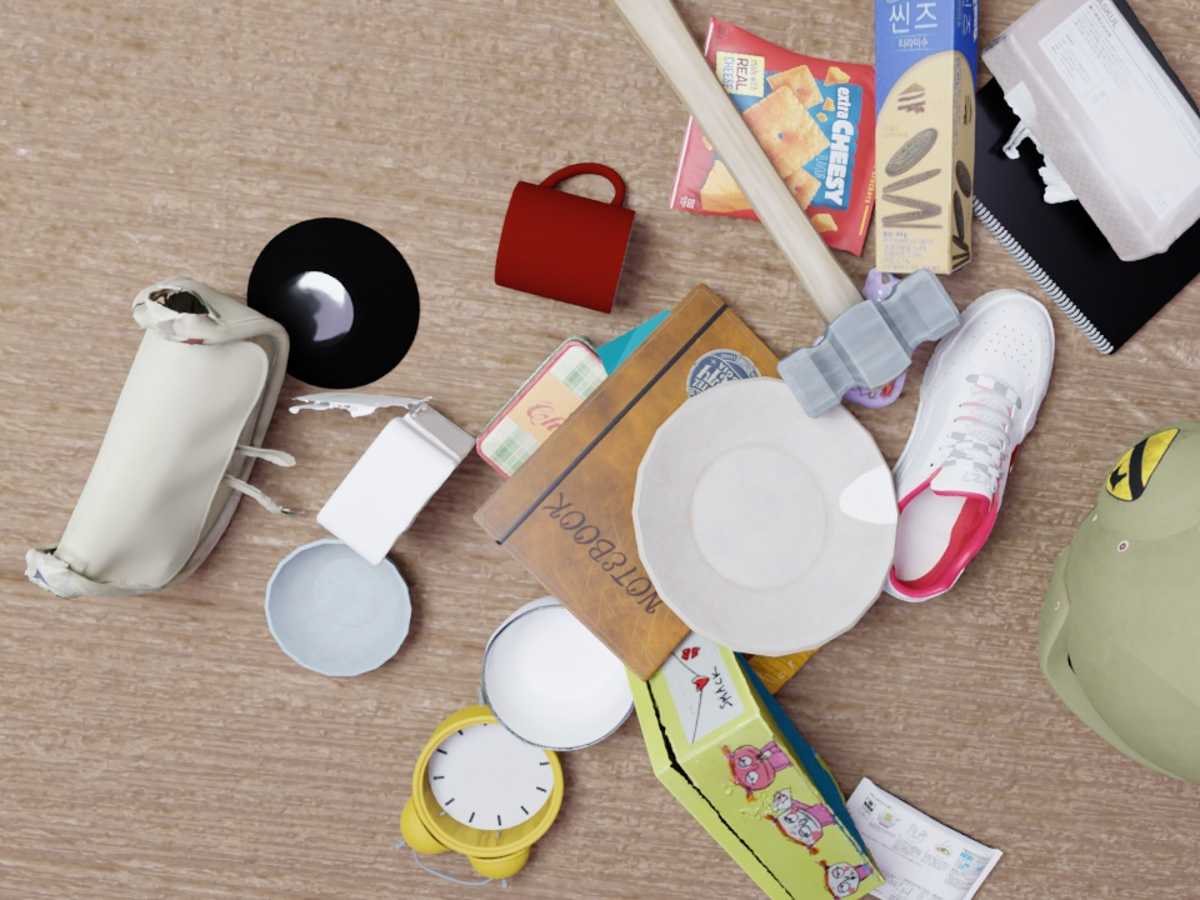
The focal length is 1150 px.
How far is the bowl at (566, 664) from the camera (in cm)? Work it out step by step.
Edges: (497, 629), (608, 737)
Physical size: about 11.6 cm
Size in pixels = sqrt((608 - 497)^2 + (737 - 629)^2) = 155 px
Depth = focal length * physical size / size in pixels = 1150 * 11.6 / 155 = 86.1 cm
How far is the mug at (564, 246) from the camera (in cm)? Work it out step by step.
Edges: (589, 162), (553, 300)
Physical size: about 9.9 cm
Size in pixels = sqrt((589 - 553)^2 + (300 - 162)^2) = 143 px
Depth = focal length * physical size / size in pixels = 1150 * 9.9 / 143 = 79.6 cm
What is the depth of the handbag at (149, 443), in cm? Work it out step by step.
Edges: (206, 284), (72, 598)
Physical size: about 22.5 cm
Size in pixels = sqrt((206 - 72)^2 + (598 - 284)^2) = 341 px
Depth = focal length * physical size / size in pixels = 1150 * 22.5 / 341 = 75.9 cm
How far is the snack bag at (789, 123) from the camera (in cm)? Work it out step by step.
Edges: (685, 128), (874, 176)
Physical size: about 13.5 cm
Size in pixels = sqrt((874 - 685)^2 + (176 - 128)^2) = 195 px
Depth = focal length * physical size / size in pixels = 1150 * 13.5 / 195 = 79.6 cm
